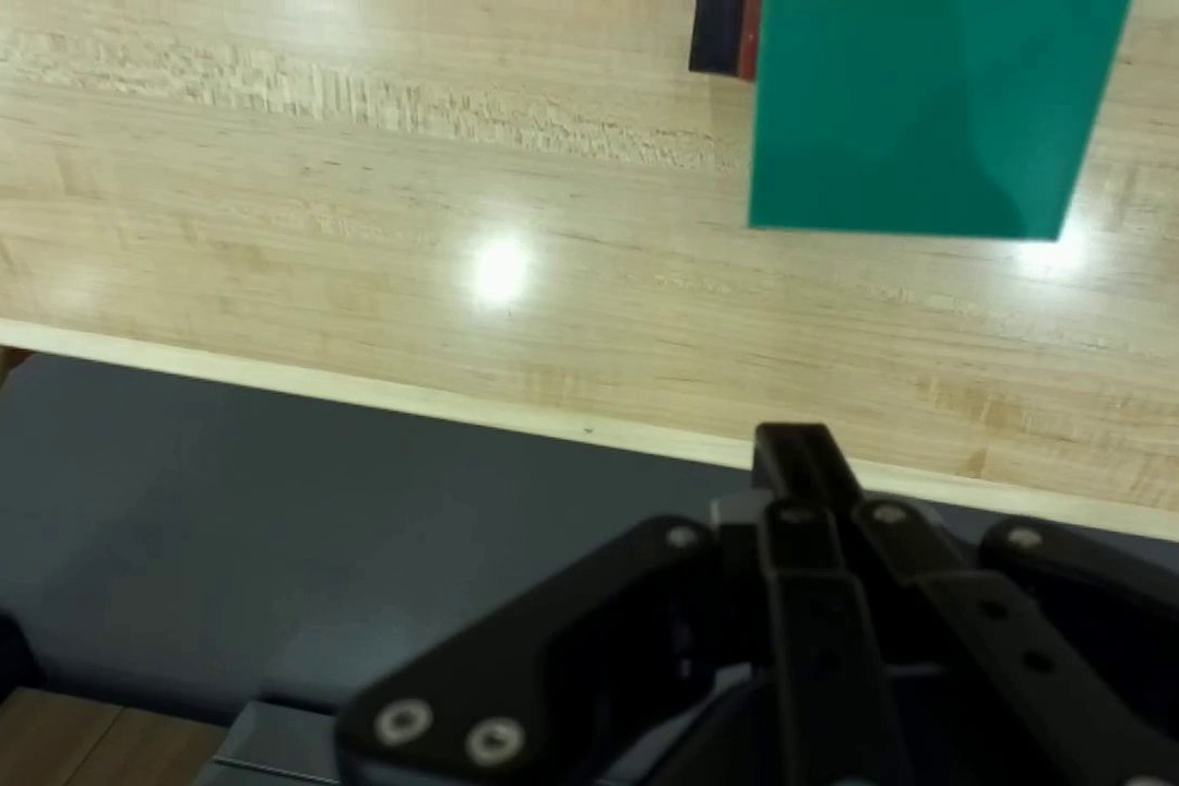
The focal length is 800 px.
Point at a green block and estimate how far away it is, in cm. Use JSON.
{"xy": [926, 121], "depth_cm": 10.7}
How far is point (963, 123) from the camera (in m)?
0.11
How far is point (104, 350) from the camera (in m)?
0.43
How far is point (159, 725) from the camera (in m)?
2.29
